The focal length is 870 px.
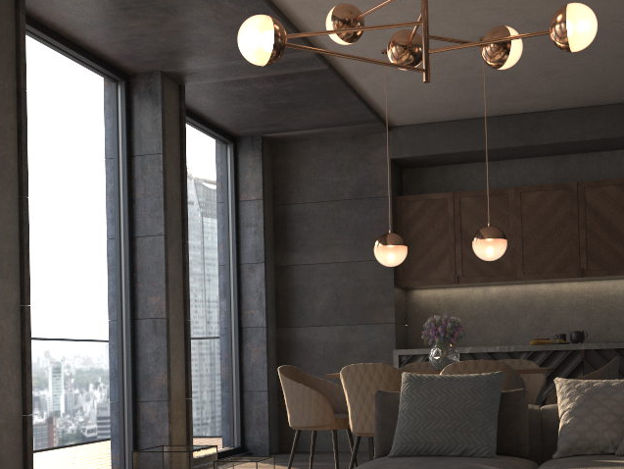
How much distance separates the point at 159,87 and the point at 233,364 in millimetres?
2739

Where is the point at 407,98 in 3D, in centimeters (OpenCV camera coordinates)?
(81, -114, 747)

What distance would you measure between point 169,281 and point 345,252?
7.48 feet

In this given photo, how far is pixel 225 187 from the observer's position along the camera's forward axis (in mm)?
8232

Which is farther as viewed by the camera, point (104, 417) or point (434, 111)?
point (434, 111)

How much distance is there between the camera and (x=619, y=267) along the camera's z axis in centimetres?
759

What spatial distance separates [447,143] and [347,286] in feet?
5.33

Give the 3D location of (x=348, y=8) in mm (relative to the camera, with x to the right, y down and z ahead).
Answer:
(180, -1077, 4329)

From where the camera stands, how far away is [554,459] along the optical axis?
388cm

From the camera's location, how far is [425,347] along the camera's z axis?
8401 millimetres

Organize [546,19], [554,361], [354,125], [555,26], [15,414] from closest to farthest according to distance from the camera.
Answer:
[555,26]
[15,414]
[546,19]
[554,361]
[354,125]

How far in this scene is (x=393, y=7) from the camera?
5.62m

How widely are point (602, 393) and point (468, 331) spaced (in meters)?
4.30

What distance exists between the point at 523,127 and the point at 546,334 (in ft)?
6.33

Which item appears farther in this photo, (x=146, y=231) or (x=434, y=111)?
(x=434, y=111)

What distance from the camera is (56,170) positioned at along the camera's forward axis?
575cm

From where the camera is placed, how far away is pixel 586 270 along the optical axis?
7.67m

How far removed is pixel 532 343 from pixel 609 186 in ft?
5.13

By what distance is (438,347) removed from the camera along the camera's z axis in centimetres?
582

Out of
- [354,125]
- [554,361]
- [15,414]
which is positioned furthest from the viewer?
[354,125]

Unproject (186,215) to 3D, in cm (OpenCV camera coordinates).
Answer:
(-96, -14, 676)

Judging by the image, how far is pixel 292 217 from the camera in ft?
28.0

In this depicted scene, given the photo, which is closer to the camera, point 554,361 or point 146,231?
point 146,231
